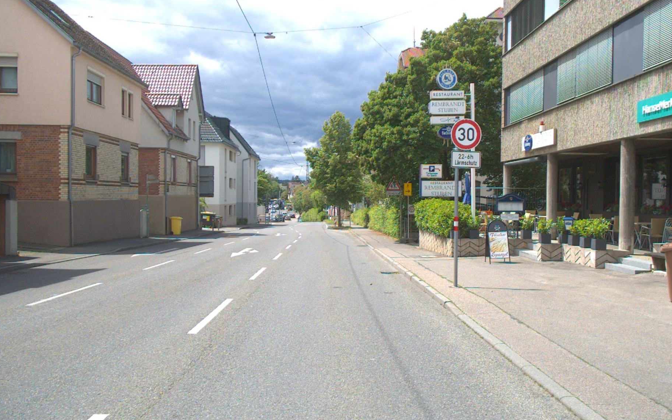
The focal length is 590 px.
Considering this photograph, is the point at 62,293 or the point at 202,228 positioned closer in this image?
the point at 62,293

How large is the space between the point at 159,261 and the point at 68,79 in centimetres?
894

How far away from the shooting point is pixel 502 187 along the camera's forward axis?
30933 millimetres

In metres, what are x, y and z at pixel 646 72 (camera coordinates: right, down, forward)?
(7.45, -3.14, 14.06)

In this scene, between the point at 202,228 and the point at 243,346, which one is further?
the point at 202,228

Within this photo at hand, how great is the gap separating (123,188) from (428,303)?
2203cm

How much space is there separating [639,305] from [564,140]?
35.4 ft

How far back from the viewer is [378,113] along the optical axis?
29154 mm

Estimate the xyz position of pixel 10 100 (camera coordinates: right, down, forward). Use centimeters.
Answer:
(-1238, -397, 2282)

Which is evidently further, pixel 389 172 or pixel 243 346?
pixel 389 172

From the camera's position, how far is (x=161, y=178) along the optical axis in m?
36.4

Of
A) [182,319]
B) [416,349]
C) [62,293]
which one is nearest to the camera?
[416,349]

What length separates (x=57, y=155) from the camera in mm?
22949

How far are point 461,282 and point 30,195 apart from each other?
17663 millimetres

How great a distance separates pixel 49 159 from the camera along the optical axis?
22.9m

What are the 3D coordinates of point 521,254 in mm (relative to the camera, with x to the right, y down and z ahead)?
(5895, 1367, 18744)

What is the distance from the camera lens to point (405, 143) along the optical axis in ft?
91.4

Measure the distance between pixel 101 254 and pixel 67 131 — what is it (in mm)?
4891

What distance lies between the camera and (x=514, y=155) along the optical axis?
24.4 metres

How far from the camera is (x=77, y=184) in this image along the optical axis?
2371 cm

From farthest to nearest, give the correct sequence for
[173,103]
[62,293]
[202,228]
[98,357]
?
1. [202,228]
2. [173,103]
3. [62,293]
4. [98,357]

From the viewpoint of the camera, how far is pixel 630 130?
15.0 meters

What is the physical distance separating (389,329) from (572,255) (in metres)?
10.2
